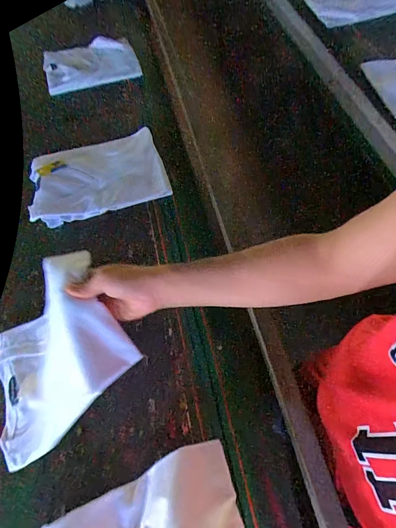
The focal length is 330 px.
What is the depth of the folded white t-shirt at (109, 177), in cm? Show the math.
Opposite edges: (28, 207), (165, 168)
True size ≈ 34.0 cm
Size in pixels = √((165 - 28)² + (207 - 168)²) = 142 px
Depth = focal length · true size / size in pixels = 330 · 34.0 / 142 = 79.0 cm
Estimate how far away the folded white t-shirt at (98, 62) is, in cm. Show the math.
Opposite edges: (45, 73), (135, 53)
True size ≈ 27.8 cm
Size in pixels = √((135 - 45)² + (73 - 53)²) = 92 px
Depth = focal length · true size / size in pixels = 330 · 27.8 / 92 = 99.7 cm
